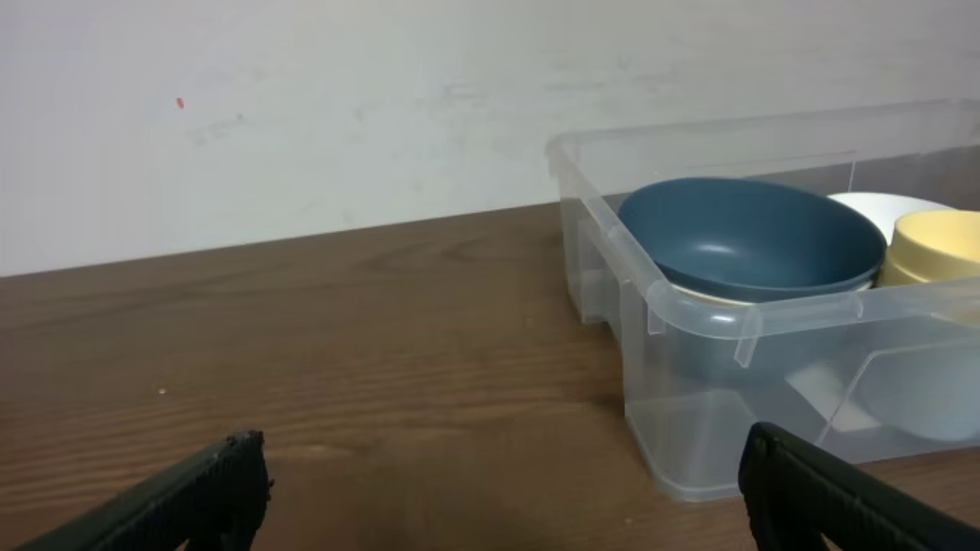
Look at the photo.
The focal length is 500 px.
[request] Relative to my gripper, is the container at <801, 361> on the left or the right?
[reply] right
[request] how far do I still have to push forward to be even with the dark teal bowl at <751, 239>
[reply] around 30.0 centimeters
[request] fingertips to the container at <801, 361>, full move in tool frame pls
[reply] 13.1 centimeters to the right, 5.2 centimeters down, 10.1 centimeters forward
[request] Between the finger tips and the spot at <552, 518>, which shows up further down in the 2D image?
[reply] the spot at <552, 518>
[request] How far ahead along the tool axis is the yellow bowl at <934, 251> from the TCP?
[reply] around 15.0 centimeters
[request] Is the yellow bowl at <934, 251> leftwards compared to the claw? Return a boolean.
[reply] false
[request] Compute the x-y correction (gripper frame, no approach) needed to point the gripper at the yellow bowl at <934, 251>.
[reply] 21.5 centimeters to the right, 2.3 centimeters down
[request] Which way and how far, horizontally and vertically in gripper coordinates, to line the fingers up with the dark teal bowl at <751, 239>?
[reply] 20.7 centimeters to the right, 7.7 centimeters down
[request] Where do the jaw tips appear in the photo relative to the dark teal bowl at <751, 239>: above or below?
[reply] below
